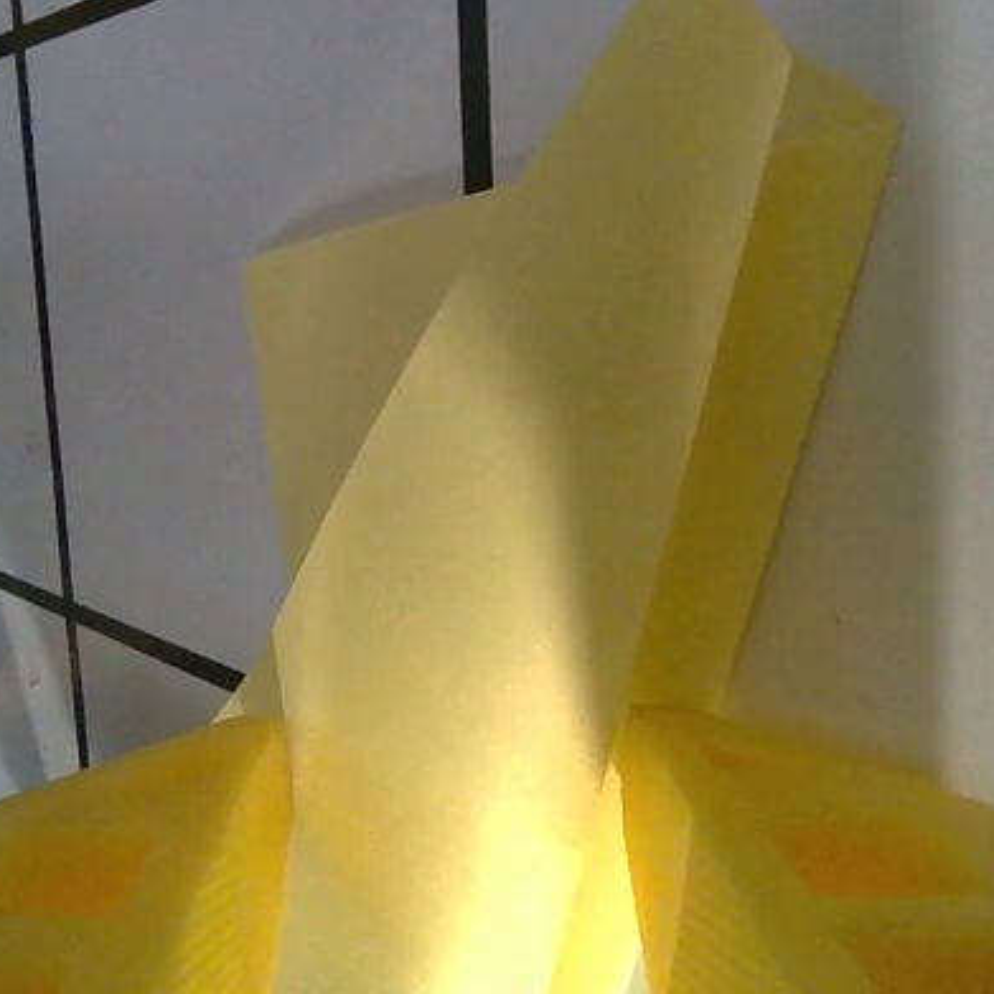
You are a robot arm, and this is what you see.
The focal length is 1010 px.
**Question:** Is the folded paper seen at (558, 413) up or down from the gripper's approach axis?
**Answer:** Up.

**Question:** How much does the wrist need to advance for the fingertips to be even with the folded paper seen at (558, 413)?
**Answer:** 1.5 cm.

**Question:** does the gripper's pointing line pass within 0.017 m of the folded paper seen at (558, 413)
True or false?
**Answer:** False.

